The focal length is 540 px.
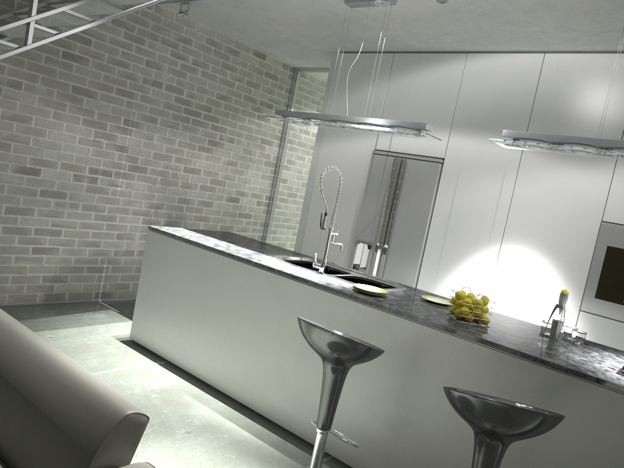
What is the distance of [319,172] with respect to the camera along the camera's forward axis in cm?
577

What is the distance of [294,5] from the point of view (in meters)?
4.51

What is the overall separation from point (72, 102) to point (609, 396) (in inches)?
183

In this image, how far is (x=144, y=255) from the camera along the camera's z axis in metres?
4.44

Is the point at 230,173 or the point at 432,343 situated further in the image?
the point at 230,173

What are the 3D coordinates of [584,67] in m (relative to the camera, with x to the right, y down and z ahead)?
(2.13, -1.30, 4.21)

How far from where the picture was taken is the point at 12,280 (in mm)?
4763

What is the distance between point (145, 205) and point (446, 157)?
10.1 feet

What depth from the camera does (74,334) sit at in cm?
439

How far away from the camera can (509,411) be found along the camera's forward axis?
1.93 metres

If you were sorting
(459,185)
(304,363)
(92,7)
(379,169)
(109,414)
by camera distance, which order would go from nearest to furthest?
(109,414) → (304,363) → (92,7) → (459,185) → (379,169)

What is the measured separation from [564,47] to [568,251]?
160 cm

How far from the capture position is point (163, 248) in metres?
4.29

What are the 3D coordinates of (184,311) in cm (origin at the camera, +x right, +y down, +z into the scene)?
(-97, 58, 409)

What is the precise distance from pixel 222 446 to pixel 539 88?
143 inches

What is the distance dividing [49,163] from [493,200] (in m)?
3.90

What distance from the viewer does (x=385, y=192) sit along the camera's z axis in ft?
17.1

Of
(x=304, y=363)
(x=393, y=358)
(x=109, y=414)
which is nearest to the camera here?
(x=109, y=414)

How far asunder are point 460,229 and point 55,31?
11.6 feet

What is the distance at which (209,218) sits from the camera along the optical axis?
6353mm

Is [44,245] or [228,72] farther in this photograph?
[228,72]

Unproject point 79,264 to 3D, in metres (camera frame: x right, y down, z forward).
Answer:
(-2.24, 0.30, 5.22)

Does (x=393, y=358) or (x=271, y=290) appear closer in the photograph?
(x=393, y=358)
